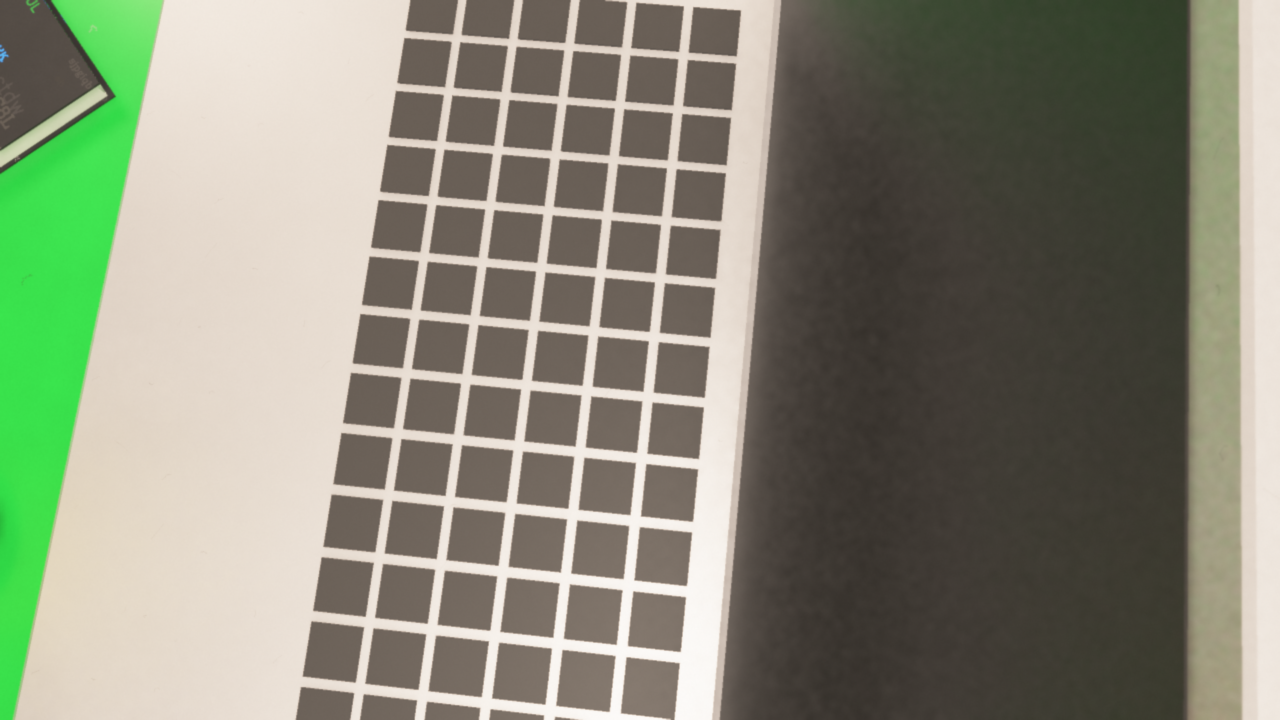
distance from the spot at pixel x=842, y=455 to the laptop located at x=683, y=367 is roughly 4 in
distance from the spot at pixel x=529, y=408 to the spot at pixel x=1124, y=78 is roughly 8 in
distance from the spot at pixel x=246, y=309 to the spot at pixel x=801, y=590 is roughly 8 in
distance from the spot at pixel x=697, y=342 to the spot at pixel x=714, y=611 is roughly 3 in
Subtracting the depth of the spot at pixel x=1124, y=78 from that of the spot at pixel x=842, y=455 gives 3 in.
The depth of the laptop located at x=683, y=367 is 12 in.
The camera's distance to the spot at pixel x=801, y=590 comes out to 9 in.
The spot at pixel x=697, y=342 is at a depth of 12 in.
